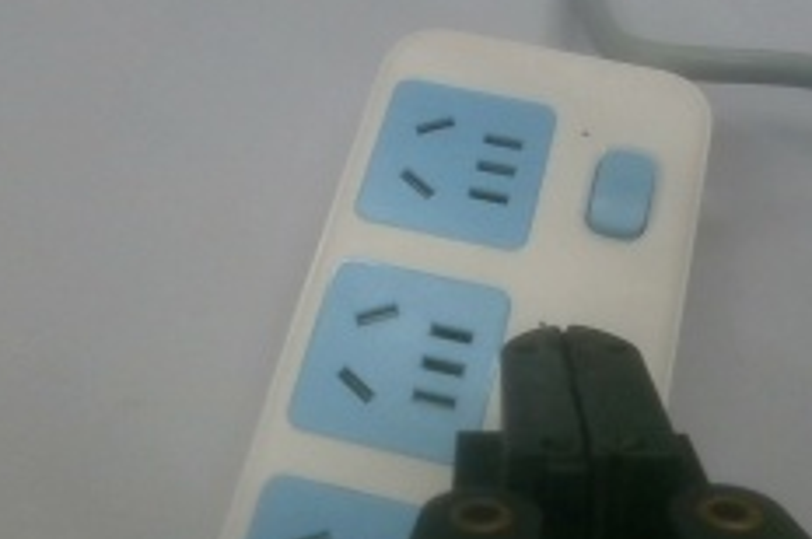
Hey, how wide's the blue rocker switch seen at [614, 194]?
[A] 1.0in [B] 0.5in
Answer: [B]
Can you tell how far the blue rocker switch seen at [614, 194] is from the camera?
[A] 6.0in [B] 8.4in
Answer: [A]
